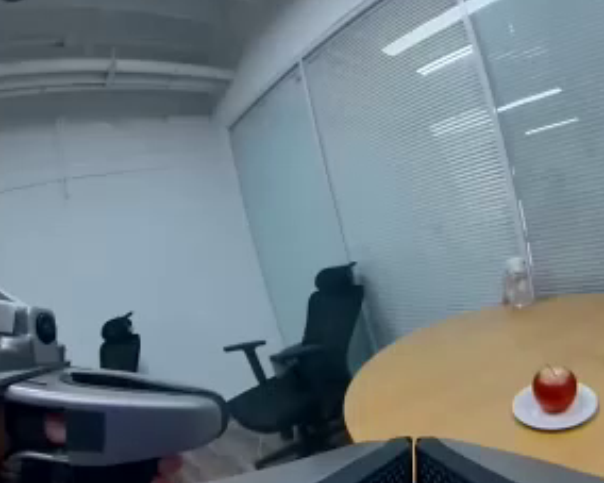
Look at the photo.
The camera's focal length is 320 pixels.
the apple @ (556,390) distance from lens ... 0.36 m.
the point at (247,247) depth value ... 2.84 m.
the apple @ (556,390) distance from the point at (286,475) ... 0.50 m.
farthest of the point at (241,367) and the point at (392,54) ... The point at (241,367).
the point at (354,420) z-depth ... 0.61 m.
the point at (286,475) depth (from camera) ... 0.08 m.
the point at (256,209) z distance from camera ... 2.72 m.
